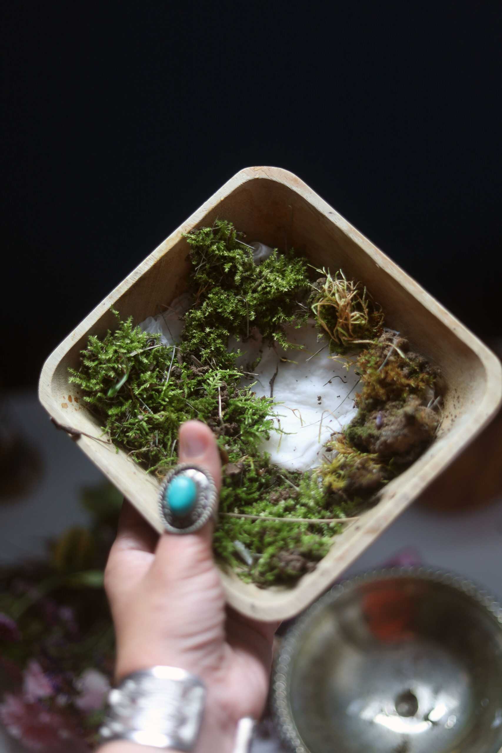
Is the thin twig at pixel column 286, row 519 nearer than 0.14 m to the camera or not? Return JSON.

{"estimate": false}

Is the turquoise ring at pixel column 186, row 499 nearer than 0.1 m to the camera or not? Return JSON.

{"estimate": false}

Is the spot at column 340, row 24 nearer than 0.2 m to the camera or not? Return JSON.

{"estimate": false}

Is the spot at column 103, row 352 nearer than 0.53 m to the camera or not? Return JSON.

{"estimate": true}

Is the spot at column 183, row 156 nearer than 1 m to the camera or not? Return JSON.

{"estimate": true}

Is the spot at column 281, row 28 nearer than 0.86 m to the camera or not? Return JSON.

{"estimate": true}

